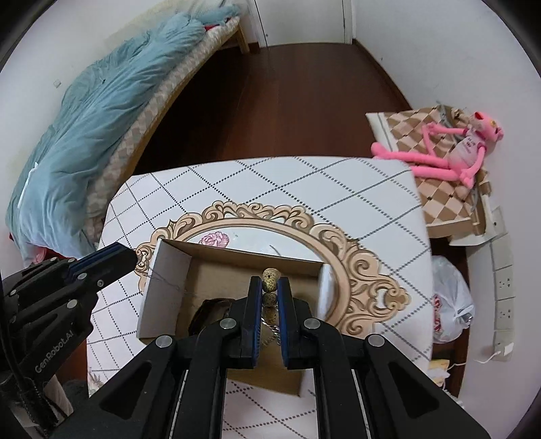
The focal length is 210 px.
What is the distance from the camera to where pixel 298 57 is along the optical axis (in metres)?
1.269

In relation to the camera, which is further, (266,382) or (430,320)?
(430,320)

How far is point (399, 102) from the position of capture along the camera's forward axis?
0.875 m

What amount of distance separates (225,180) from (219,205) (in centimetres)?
4.2

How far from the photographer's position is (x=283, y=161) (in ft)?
0.980

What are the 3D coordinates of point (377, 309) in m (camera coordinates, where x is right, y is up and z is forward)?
(0.123, -0.091, 0.201)

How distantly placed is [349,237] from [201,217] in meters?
0.202

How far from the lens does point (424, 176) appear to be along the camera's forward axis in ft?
1.538

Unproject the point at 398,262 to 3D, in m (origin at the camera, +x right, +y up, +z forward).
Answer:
(0.155, -0.040, 0.214)

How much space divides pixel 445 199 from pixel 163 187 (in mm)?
696

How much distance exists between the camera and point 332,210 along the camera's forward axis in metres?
0.256

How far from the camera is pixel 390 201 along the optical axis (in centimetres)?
24.5

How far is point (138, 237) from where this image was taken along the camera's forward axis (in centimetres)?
30.2

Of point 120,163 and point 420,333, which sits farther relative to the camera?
point 120,163

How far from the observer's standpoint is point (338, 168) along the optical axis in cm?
27.8

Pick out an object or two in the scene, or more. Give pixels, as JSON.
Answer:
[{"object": "pink plush toy", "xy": [452, 152]}]

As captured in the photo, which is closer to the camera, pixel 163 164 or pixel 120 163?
pixel 120 163

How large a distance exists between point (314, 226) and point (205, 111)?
1.231 m
